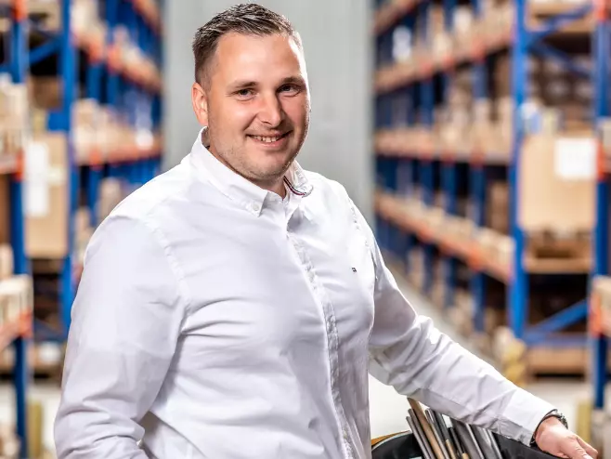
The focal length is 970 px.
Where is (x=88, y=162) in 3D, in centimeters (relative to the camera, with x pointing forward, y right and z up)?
(664, -148, 46)

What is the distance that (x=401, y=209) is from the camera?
1062 centimetres

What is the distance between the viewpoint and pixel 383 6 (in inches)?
485

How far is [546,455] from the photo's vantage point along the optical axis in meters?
1.77

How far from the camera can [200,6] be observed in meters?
12.7

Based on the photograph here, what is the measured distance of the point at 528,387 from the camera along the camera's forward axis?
598 cm

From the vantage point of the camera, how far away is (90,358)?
1547 mm

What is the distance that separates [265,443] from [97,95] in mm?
6435

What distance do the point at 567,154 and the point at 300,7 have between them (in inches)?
302

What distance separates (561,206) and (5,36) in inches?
138

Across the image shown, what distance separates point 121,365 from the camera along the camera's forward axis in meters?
1.55

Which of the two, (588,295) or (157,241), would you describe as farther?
(588,295)

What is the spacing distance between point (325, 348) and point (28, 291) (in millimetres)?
2872

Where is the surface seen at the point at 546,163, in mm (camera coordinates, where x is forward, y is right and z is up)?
(5754, 1425, 387)

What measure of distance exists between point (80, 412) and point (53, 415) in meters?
3.86

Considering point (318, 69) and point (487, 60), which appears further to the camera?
point (318, 69)

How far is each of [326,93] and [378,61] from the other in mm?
1191

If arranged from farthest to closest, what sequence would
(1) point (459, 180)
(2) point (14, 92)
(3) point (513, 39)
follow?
(1) point (459, 180), (3) point (513, 39), (2) point (14, 92)

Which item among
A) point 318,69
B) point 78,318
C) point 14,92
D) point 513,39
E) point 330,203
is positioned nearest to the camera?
point 78,318

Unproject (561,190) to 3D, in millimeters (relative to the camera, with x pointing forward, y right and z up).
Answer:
(5707, 1501, 226)

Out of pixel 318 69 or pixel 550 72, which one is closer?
pixel 550 72

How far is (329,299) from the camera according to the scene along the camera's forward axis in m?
1.76

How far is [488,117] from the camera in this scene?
23.3 ft
